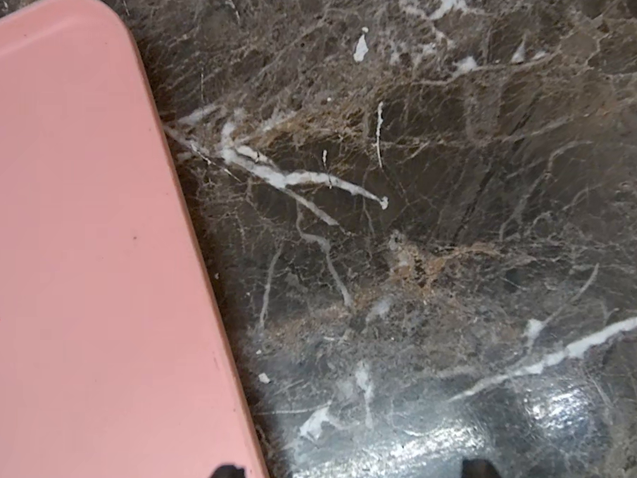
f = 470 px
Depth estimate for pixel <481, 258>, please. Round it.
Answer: 20 cm
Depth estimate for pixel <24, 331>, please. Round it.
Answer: 24 cm
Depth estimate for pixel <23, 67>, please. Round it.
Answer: 24 cm
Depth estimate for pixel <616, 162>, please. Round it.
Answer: 19 cm
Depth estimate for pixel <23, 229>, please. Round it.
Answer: 24 cm
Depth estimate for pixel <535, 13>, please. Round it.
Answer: 20 cm
